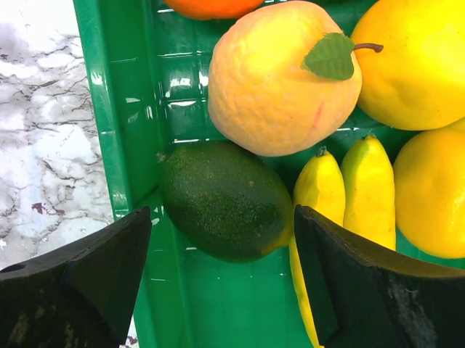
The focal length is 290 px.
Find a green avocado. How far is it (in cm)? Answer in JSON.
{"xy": [223, 199], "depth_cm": 14.7}
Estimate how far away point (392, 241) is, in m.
0.182
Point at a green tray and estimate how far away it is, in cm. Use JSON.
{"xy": [147, 54], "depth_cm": 17.9}
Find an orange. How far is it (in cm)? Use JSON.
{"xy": [270, 105], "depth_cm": 12.1}
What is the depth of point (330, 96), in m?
0.119
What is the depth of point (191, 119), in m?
0.196
